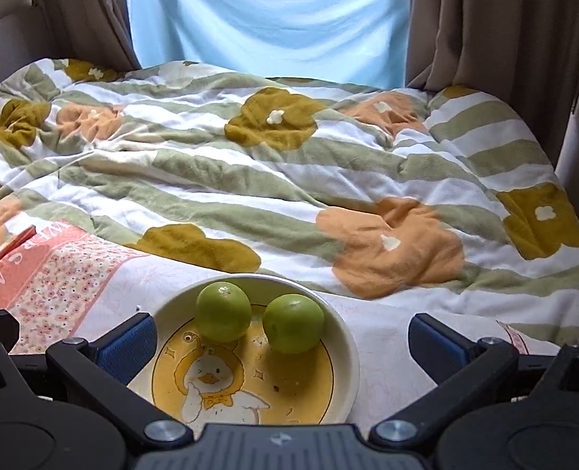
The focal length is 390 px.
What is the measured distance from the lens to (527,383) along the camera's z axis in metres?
0.08

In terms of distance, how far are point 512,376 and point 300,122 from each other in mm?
919

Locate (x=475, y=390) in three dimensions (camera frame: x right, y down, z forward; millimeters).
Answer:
(38, 32, 69)

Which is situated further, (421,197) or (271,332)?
(421,197)

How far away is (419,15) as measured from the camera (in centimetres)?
103.3

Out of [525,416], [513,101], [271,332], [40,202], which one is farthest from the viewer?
[513,101]

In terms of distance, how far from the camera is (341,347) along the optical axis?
33.4 cm

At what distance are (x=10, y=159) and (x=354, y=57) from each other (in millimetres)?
1237

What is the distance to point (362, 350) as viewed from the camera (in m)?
0.36

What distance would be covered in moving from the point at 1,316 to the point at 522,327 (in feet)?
2.11

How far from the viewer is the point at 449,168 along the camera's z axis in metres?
0.81

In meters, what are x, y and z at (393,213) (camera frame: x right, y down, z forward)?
(0.209, -0.042, 0.772)

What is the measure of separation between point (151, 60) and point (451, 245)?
1.50m

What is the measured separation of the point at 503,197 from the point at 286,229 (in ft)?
1.67

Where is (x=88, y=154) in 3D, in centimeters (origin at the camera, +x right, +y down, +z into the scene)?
(-53.6, -21.3, 94.1)

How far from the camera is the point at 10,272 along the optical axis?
423 millimetres

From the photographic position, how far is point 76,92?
1171 mm

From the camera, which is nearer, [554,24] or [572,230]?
[572,230]

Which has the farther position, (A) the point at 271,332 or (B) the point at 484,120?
(B) the point at 484,120

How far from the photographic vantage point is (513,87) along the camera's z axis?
3.558ft

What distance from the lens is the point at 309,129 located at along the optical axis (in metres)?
0.92

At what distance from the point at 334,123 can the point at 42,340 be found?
77.5 centimetres

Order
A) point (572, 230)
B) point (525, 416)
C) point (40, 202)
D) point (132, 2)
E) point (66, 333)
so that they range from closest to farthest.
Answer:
1. point (525, 416)
2. point (66, 333)
3. point (572, 230)
4. point (40, 202)
5. point (132, 2)
